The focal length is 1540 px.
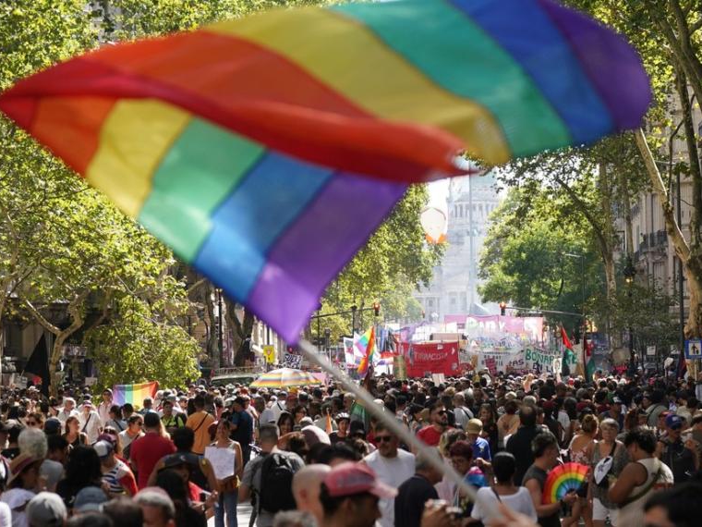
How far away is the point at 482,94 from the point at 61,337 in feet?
101

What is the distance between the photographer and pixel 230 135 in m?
5.95

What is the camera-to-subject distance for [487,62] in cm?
667

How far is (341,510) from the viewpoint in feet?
19.5

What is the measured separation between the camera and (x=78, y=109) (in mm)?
6224

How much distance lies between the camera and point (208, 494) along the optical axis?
1051 cm

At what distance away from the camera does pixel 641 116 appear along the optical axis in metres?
6.90

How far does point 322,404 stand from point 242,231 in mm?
15347

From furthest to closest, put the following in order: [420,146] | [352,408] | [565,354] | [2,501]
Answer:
[565,354]
[352,408]
[2,501]
[420,146]

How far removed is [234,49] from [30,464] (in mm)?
4478

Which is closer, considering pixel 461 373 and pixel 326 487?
pixel 326 487

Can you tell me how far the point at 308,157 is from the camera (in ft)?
17.6

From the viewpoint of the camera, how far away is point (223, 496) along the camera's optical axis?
1571 cm

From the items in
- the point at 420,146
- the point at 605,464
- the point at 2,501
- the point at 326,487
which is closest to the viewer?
the point at 420,146

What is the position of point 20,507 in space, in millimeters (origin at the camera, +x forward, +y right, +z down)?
(9361, -2002, 1476)

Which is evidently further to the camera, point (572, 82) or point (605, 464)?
point (605, 464)

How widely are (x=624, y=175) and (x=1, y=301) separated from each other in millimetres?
22404

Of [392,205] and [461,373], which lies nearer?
[392,205]

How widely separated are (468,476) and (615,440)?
2966 millimetres

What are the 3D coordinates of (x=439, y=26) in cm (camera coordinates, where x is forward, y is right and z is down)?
(684, 39, -105)

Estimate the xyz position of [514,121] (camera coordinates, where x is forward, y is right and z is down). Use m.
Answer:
(6.25, 0.67, -0.58)

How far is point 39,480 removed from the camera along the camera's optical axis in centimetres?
985

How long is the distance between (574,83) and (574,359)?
41118 millimetres
